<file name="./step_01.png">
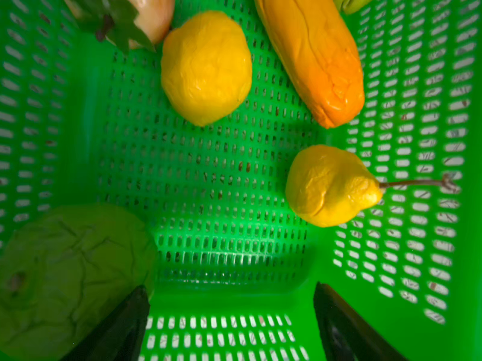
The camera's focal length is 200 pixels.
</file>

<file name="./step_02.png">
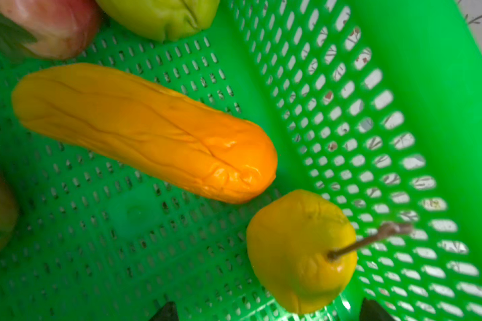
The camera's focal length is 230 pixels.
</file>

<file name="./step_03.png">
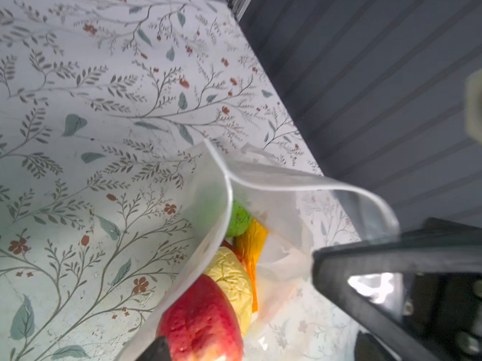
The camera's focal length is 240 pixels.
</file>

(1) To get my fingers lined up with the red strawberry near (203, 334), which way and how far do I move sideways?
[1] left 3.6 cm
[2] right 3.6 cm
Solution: 1
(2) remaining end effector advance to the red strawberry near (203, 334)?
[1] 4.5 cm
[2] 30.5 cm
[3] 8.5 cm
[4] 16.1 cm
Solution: 1
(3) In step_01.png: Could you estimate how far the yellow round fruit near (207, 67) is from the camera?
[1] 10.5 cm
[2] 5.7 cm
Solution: 1
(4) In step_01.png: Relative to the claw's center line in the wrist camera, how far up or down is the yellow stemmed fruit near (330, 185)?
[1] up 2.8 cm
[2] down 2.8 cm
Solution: 1
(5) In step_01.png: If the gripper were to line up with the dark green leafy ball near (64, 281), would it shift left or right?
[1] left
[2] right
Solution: 1
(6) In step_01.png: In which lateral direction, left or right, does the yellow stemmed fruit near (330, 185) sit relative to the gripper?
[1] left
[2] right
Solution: 2
